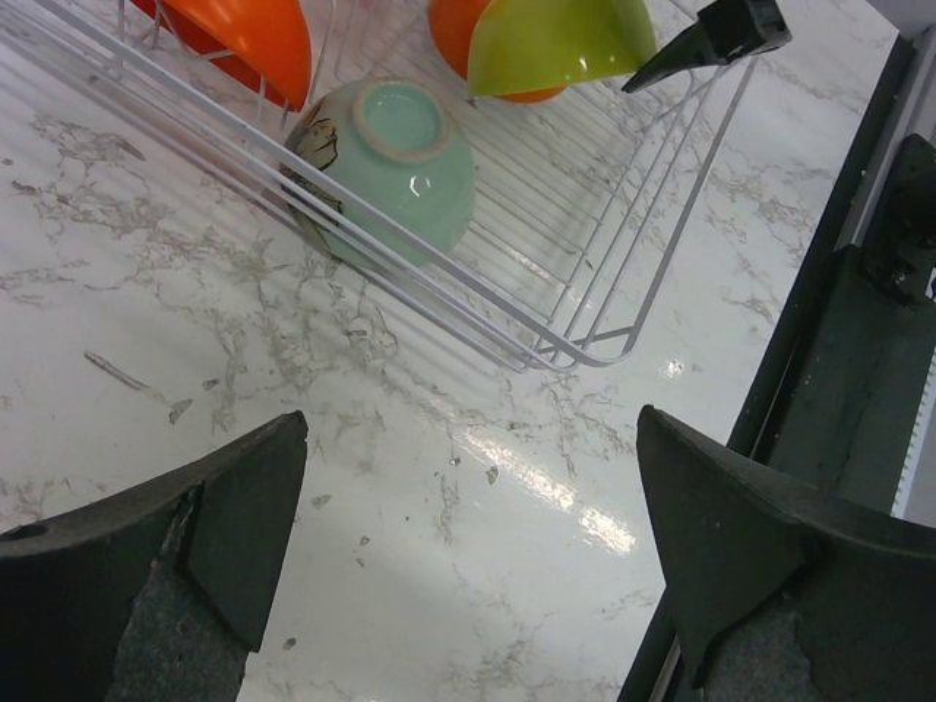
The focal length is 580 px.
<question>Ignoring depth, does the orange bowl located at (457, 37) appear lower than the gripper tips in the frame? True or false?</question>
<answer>False.</answer>
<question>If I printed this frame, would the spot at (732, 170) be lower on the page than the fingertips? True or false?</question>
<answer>False.</answer>
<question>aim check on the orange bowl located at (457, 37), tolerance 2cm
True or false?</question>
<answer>False</answer>
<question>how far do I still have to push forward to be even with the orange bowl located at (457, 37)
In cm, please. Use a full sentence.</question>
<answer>The approach depth from the fingertips to the orange bowl located at (457, 37) is about 33.0cm.</answer>
